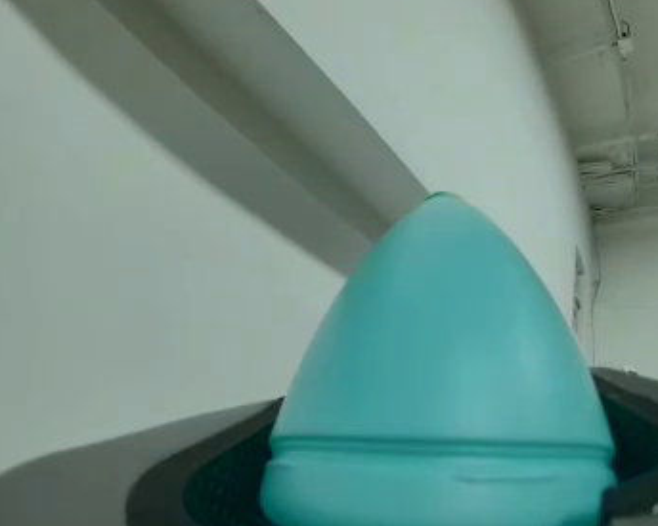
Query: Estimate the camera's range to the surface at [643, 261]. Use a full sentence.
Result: The distance from the camera to the surface at [643, 261] is 144 centimetres.
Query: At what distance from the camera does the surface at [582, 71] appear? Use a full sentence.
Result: From where the picture was taken, the surface at [582, 71] is about 103 centimetres away.
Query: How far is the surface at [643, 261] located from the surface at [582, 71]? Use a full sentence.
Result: The vector from the surface at [643, 261] to the surface at [582, 71] has a length of 169 centimetres.
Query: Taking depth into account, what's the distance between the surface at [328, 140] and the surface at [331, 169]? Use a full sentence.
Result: The distance of the surface at [328, 140] from the surface at [331, 169] is about 8 centimetres.
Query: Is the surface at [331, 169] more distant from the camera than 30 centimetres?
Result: Yes
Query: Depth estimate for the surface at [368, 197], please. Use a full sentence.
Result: The estimated depth of the surface at [368, 197] from the camera is 57 centimetres.
